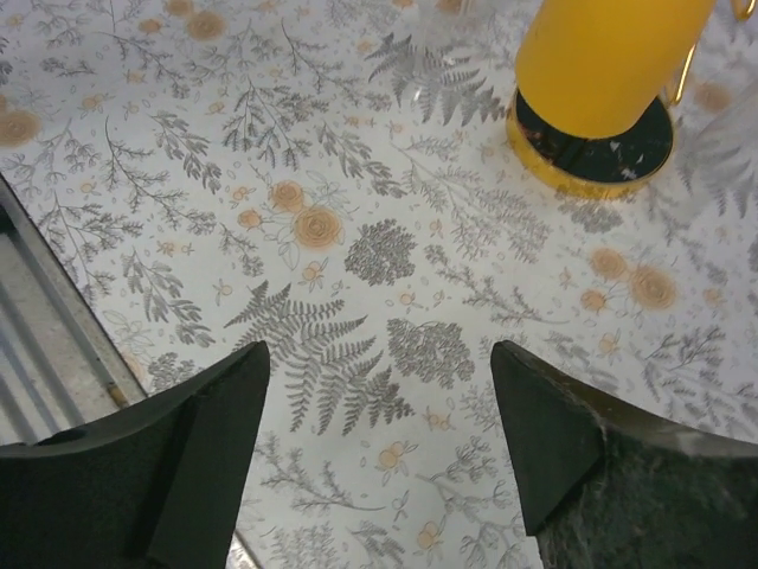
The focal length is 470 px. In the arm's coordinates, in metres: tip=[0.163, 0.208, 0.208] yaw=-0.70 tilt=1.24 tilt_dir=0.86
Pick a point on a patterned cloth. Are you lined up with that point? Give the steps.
Patterned cloth: pixel (230, 190)
Going straight down, the gripper lands at: (374, 414)
Gap right in the image: about -0.127 m
Gap up in the image: about 0.188 m
Image right, in the arm's axes = (cos(yaw), sin(yaw)) = (cos(-0.70), sin(-0.70)) = (0.765, -0.644)
Image up, in the arm's axes = (-sin(yaw), cos(yaw)) = (0.644, 0.765)
Move = gap right * image right + gap up * image up = -0.127 * (0.765, -0.644) + 0.188 * (0.644, 0.765) = (0.024, 0.226) m
New position = tip + move = (0.163, 0.208) + (0.024, 0.226) = (0.187, 0.434) m
Distance to move = sqrt(0.024^2 + 0.226^2) = 0.227 m
Lined up (within 0.02 m)? 0.227 >= 0.02, so no
